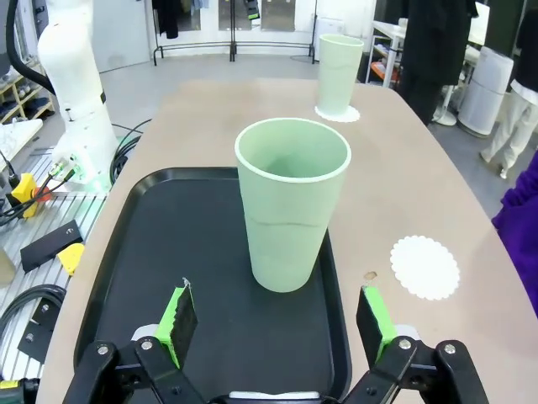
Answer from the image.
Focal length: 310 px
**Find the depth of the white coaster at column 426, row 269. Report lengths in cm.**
33.4 centimeters.

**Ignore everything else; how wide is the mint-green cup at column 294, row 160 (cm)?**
About 7.3 centimeters, judging by the image.

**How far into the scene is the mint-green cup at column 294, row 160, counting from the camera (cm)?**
Approximately 27.4 centimeters.

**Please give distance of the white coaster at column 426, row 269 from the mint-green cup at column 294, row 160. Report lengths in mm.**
Approximately 212 millimeters.

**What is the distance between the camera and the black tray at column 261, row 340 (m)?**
0.271 meters, roughly.

